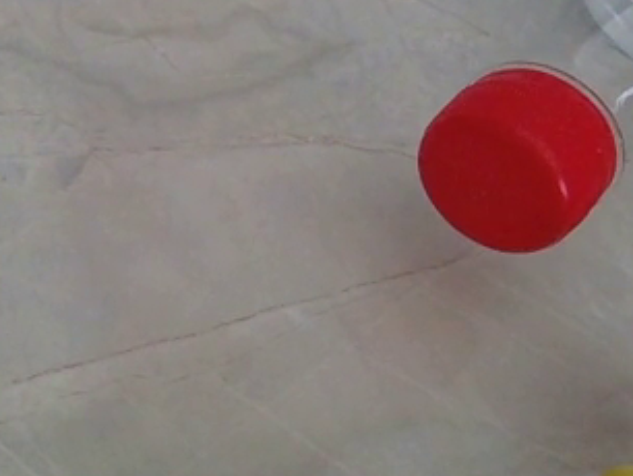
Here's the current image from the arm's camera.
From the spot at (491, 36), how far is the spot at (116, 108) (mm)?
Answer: 106 mm
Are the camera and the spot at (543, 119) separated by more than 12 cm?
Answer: yes
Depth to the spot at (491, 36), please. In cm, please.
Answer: 23.1 cm
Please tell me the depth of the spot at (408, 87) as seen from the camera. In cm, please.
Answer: 21.4 cm
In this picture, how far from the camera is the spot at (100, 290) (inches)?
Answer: 6.4 in
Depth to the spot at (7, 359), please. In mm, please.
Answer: 150 mm
